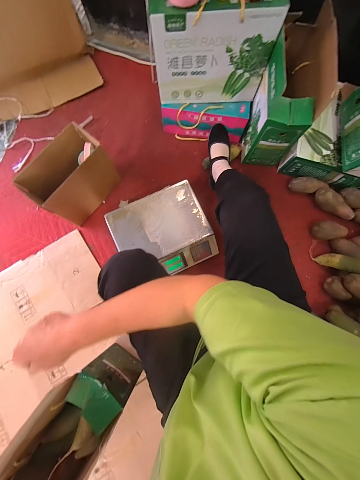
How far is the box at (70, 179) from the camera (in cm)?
72.1
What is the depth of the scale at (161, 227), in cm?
74.4
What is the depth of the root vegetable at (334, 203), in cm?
78.9
